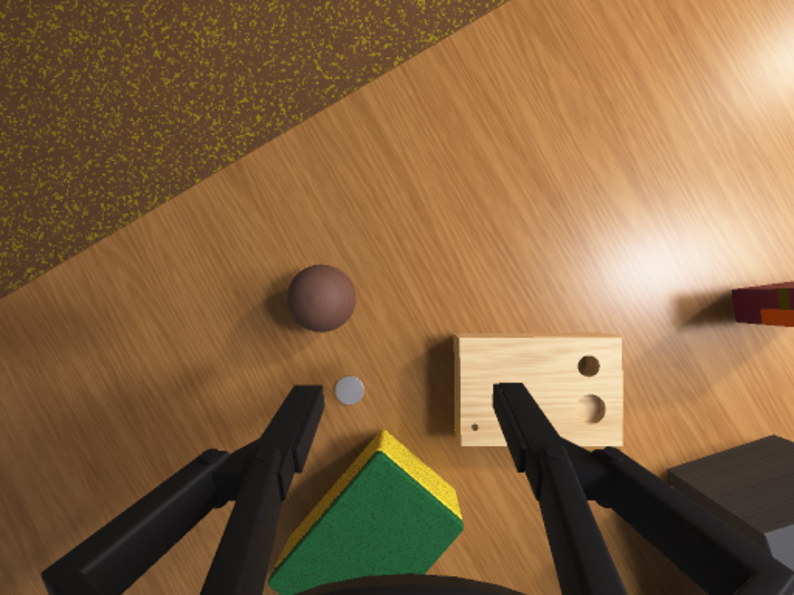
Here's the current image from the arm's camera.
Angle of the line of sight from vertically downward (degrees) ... 2
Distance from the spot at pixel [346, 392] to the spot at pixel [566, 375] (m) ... 0.137
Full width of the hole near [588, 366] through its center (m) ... 0.013
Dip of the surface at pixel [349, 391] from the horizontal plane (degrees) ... 0
